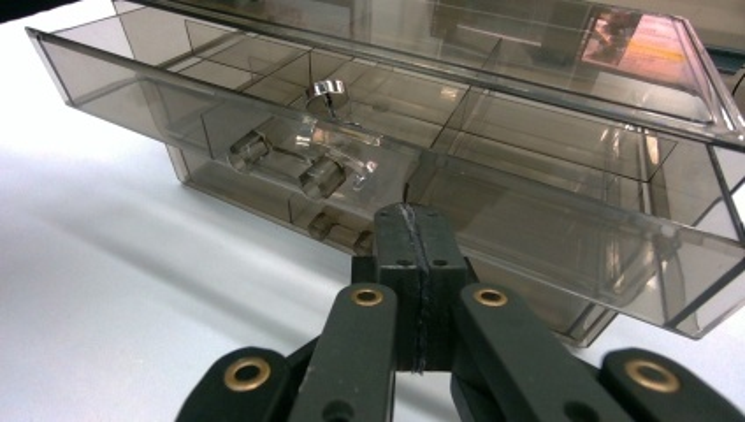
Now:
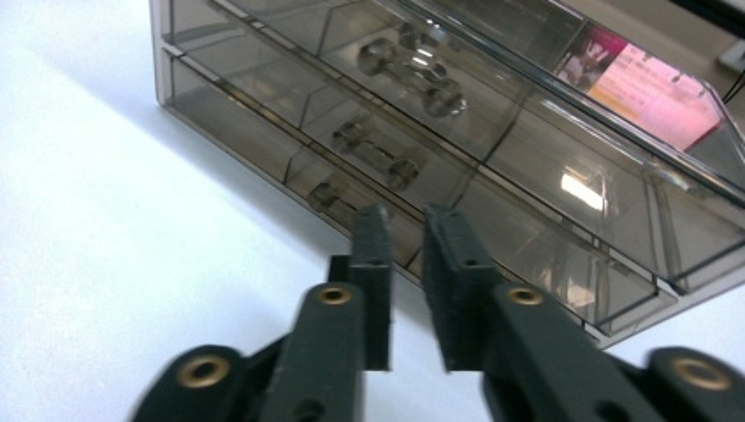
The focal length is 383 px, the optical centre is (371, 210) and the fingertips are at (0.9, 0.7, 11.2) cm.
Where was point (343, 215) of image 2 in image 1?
[345, 236]
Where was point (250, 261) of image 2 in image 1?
[271, 296]
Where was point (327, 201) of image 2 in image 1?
[325, 229]
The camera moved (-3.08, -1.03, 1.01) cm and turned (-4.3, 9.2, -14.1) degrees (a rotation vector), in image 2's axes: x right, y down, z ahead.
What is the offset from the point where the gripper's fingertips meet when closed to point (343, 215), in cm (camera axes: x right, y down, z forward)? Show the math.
In image 1: (345, 236)
Lens distortion: small
With the camera's turn undone = (345, 236) rotated by (4.3, -9.2, 14.1) degrees = (281, 193)
Parallax in x = 281 - 343 = -62 px
Pixels from centre = 281 - 371 = -90 px
Depth = (focal length * move right - pixels from centre * move ahead) / parallax = (383 * (-3.08) - (-90) * 1.01) / (-62) = (-1179.64 - (-90.9)) / (-62) = -1088.74 / (-62) = 17.6 cm
Right of the camera = (x - centre x) * depth / focal length = (343 - 371) * 17.6 / 383 = -1.3 cm
Down from the camera = (y - centre y) * depth / focal length = (215 - 210) * 17.6 / 383 = 0.2 cm
From the fingertips = (right, down, depth) - fingertips = (-1.3, 0.2, 17.6) - (0.9, 0.7, 11.2) = (-2.2, -0.5, 6.4) cm
Between the fingers? no
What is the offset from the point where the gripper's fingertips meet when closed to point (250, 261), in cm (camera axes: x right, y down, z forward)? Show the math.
In image 1: (271, 296)
Lens distortion: small
With the camera's turn undone = (271, 296) rotated by (4.3, -9.2, 14.1) degrees = (188, 235)
Parallax in x = 188 - 250 = -62 px
Pixels from centre = 188 - 371 = -183 px
Depth = (focal length * move right - pixels from centre * move ahead) / parallax = (383 * (-3.08) - (-183) * 1.01) / (-62) = (-1179.64 - (-184.83)) / (-62) = -994.81 / (-62) = 16.0 cm
Right of the camera = (x - centre x) * depth / focal length = (250 - 371) * 16.0 / 383 = -5.1 cm
Down from the camera = (y - centre y) * depth / focal length = (261 - 210) * 16.0 / 383 = 2.1 cm
From the fingertips = (right, down, depth) - fingertips = (-5.1, 2.1, 16.0) - (0.9, 0.7, 11.2) = (-6.0, 1.4, 4.8) cm
Between the fingers? no
